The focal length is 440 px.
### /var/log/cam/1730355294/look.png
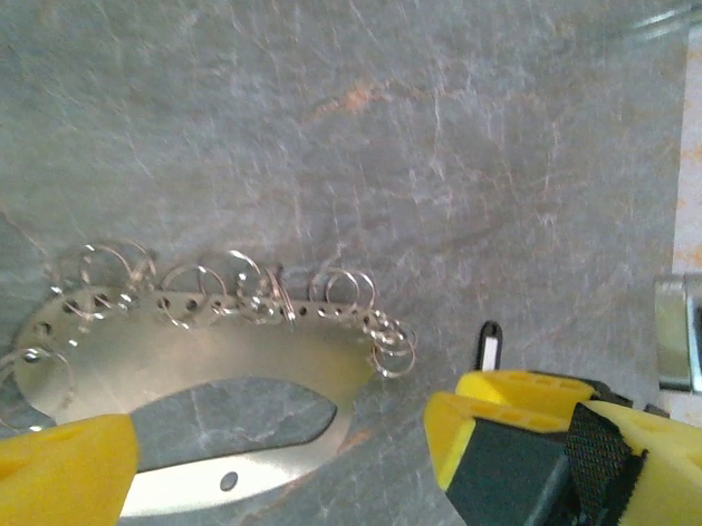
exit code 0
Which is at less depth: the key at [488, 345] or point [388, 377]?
point [388, 377]

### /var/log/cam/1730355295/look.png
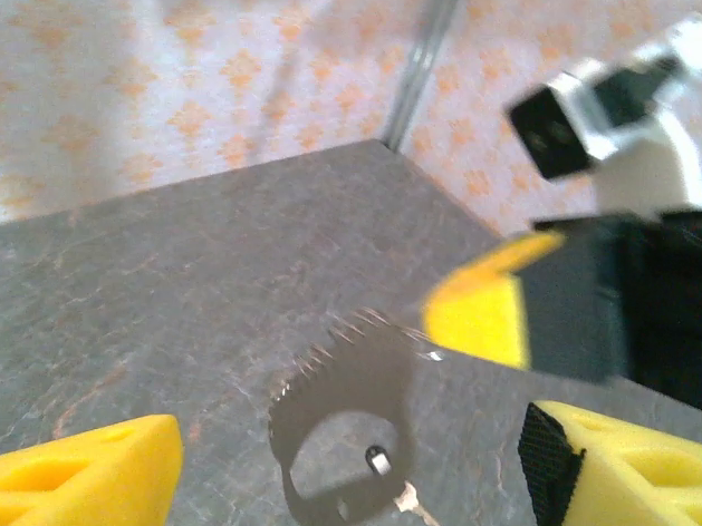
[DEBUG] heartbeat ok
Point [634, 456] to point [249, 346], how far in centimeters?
~44.8 cm

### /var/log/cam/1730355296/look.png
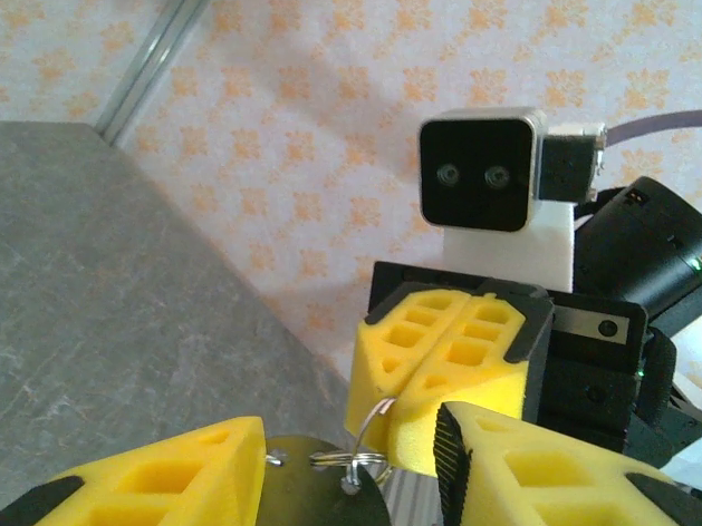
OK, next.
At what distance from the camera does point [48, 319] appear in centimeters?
~44.0 cm

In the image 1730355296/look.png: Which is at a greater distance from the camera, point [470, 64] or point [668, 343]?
point [470, 64]

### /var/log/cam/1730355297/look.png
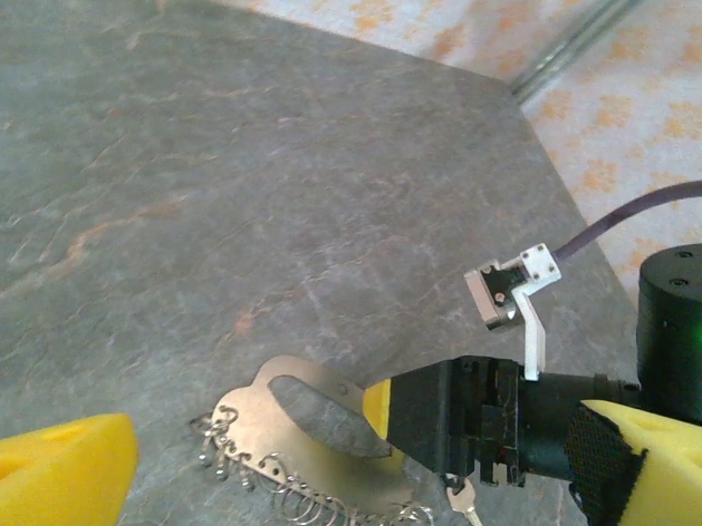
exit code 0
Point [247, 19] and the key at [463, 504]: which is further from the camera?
point [247, 19]

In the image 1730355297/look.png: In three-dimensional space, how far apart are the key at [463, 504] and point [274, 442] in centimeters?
~15.5 cm

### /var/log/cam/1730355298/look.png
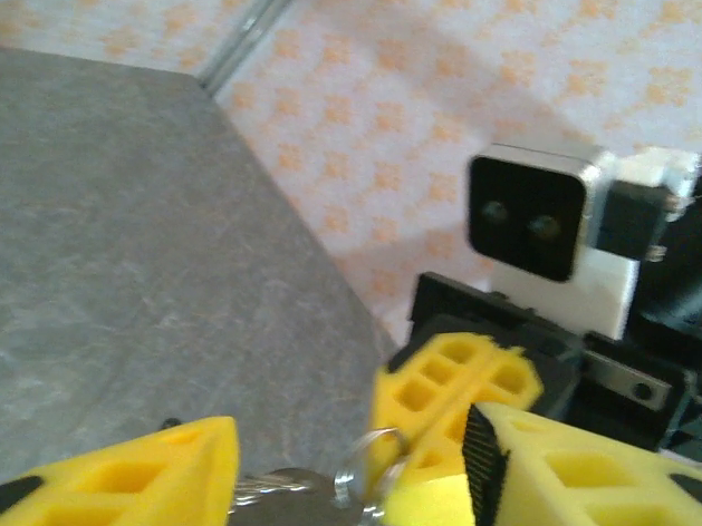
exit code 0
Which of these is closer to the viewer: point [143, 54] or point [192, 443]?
point [192, 443]

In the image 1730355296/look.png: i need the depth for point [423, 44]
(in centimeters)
~59.7 cm

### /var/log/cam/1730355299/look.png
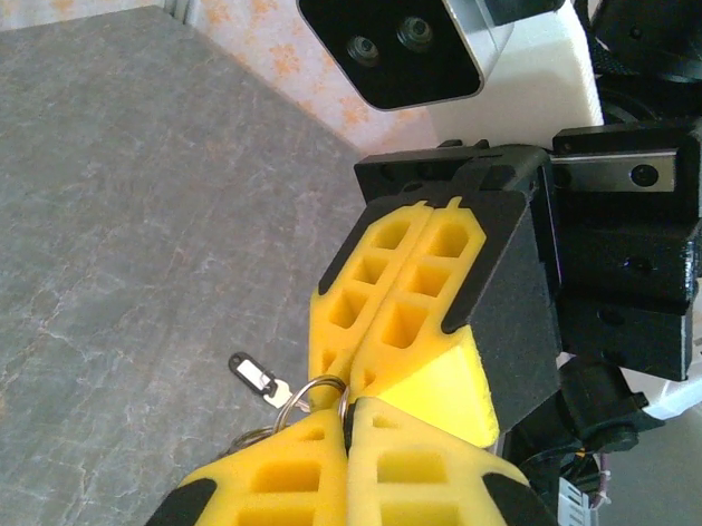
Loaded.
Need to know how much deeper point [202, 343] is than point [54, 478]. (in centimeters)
~10.5 cm

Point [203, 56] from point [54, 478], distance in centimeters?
~60.1 cm

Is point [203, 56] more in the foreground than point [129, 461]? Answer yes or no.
no

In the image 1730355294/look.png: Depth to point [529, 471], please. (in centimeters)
~15.5 cm

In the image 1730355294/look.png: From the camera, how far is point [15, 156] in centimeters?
~12.7 cm

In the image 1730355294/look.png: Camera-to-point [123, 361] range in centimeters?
~14.8 cm

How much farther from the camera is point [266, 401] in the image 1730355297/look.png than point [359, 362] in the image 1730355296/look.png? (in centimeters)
16.2 cm

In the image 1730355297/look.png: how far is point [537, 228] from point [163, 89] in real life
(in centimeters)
~46.0 cm

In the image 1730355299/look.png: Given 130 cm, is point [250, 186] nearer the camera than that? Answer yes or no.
yes

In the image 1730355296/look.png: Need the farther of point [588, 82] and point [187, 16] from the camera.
point [187, 16]

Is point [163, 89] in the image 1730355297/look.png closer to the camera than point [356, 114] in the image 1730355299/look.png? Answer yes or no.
yes

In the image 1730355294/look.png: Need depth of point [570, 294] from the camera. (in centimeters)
~37.4 cm

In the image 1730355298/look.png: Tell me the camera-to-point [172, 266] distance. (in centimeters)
~49.8 cm

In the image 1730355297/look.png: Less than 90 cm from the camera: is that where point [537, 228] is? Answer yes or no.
yes

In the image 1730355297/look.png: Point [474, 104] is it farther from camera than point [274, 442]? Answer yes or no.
yes

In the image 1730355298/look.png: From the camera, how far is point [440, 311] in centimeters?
~18.6 cm

